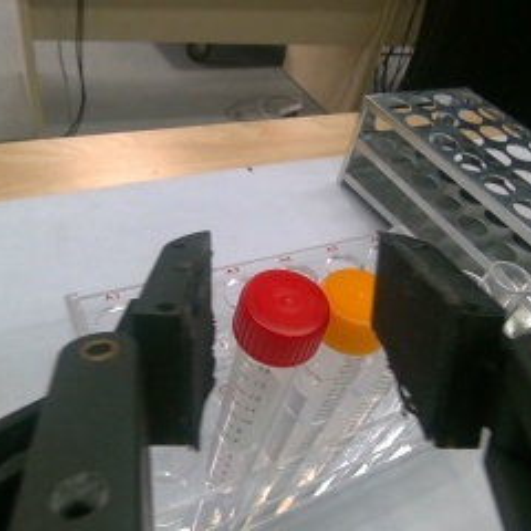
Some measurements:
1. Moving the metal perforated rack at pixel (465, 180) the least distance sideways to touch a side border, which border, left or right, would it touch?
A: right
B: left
A
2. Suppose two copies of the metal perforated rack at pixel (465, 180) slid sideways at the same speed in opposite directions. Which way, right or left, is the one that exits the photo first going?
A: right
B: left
A
